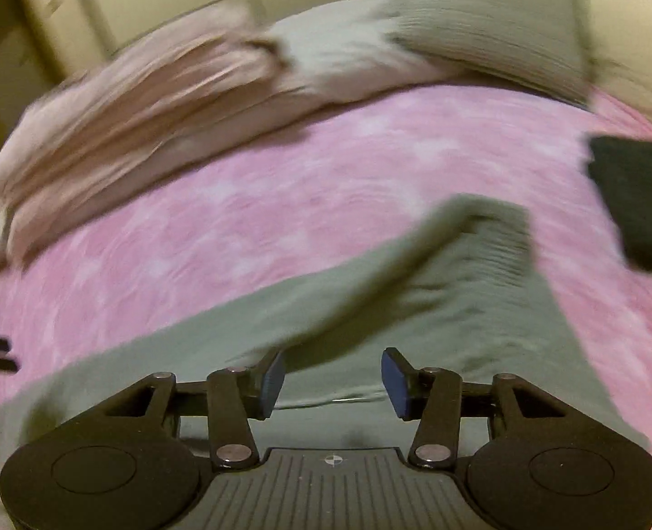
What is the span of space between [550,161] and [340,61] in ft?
1.276

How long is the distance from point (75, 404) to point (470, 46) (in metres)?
0.835

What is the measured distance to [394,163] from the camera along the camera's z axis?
17.60 inches

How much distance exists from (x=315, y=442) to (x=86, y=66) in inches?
91.87

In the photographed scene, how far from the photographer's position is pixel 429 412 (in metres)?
0.072

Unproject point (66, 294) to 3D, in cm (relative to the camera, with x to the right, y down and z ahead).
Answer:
(-46.8, 4.8, 47.6)

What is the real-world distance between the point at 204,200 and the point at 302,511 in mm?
523

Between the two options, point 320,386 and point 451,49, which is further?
point 451,49

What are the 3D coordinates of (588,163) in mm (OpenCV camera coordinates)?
(373, -148, 357)

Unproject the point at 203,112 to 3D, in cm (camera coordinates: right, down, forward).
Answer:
(-21.4, -26.8, 52.3)

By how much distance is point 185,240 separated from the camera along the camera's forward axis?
0.463 m

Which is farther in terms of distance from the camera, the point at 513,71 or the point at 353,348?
the point at 513,71

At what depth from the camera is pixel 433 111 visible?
509mm

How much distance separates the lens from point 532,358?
23.5 centimetres

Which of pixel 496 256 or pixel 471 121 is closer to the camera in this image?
pixel 496 256

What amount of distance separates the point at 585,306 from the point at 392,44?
0.555 meters

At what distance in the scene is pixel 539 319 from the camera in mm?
258

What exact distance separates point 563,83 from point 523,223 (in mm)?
377

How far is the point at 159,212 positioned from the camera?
0.530 m

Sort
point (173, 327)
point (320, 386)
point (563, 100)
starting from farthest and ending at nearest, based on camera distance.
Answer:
point (563, 100), point (173, 327), point (320, 386)

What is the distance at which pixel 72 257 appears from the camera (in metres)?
0.544

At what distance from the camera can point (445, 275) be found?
30.3cm

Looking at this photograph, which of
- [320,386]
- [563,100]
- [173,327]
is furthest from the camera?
[563,100]
